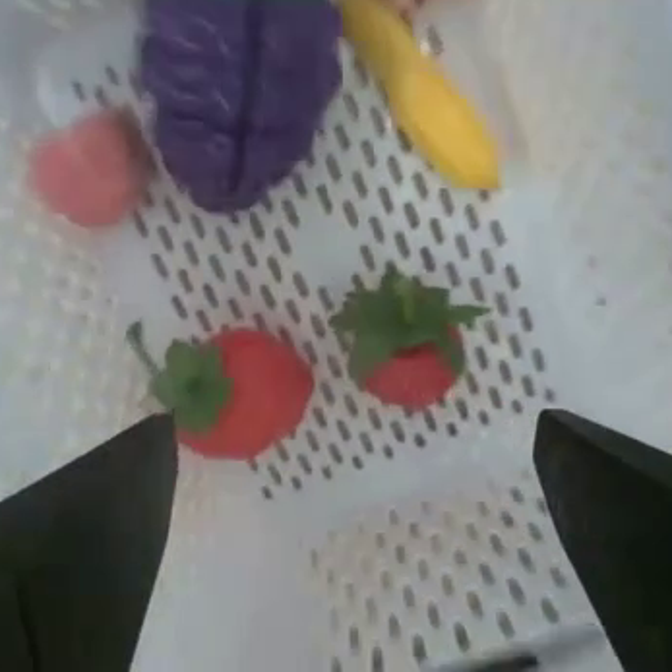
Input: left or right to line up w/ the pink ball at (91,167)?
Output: Left!
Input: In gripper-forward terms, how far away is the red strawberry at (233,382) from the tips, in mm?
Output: Approximately 76 millimeters.
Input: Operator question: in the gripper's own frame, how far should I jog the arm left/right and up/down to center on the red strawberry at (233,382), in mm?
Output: The gripper should go 30 millimeters to the left and 27 millimeters down.
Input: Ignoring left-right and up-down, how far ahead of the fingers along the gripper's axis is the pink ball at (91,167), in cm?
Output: Around 8.5 centimeters to go.
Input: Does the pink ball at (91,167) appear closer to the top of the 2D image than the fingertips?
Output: Yes.
